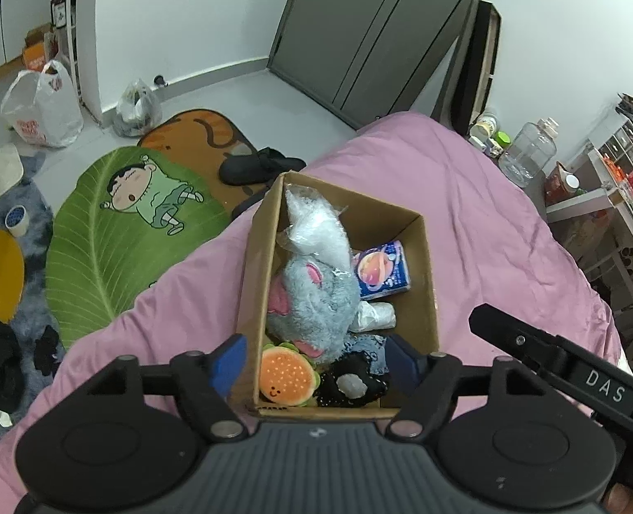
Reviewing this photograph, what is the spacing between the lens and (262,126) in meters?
1.15

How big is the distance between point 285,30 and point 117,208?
45.73 inches

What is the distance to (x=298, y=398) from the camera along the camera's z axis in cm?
23.6

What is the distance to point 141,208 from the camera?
30.87 inches

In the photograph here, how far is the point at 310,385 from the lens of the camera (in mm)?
244

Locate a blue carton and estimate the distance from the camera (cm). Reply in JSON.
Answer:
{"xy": [382, 272], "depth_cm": 29.6}

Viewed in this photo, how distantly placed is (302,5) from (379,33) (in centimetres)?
42.3

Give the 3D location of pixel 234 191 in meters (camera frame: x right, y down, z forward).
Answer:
(-0.258, -0.206, 0.923)

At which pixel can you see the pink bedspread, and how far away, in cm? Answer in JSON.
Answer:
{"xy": [464, 189], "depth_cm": 51.4}

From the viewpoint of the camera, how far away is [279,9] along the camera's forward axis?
1094 millimetres

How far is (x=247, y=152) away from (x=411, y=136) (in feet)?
2.18

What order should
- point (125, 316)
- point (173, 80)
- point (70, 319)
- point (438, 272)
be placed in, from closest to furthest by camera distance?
1. point (125, 316)
2. point (438, 272)
3. point (70, 319)
4. point (173, 80)

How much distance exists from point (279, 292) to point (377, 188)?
256 mm

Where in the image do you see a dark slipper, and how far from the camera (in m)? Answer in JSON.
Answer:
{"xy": [258, 167], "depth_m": 0.933}

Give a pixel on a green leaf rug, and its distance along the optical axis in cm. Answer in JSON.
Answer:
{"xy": [114, 239], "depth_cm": 71.1}

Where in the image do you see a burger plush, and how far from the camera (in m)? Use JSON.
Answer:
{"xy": [287, 377], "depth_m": 0.240}

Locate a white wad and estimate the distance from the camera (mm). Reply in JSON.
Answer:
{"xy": [376, 317], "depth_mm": 289}

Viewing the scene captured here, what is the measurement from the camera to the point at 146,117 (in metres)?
0.88

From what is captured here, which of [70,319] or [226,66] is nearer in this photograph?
[70,319]

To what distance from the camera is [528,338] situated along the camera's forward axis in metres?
0.11

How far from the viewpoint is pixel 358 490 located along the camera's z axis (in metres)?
0.04

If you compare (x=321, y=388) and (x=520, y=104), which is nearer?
(x=321, y=388)

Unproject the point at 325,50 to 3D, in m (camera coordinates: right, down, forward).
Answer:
(0.043, -0.950, 1.172)
